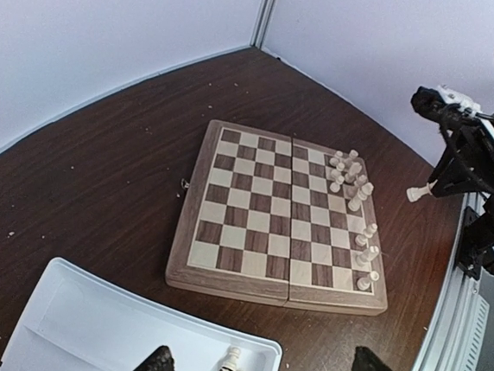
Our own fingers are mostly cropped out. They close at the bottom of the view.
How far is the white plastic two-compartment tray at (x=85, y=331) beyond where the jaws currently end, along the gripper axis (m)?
About 0.121 m.

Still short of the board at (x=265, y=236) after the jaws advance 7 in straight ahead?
Yep.

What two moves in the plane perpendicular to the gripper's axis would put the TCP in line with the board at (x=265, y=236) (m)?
Right: 0.002 m, down: 0.092 m.

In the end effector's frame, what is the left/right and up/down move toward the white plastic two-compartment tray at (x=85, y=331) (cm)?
Left: 19.7 cm, down: 14.1 cm.

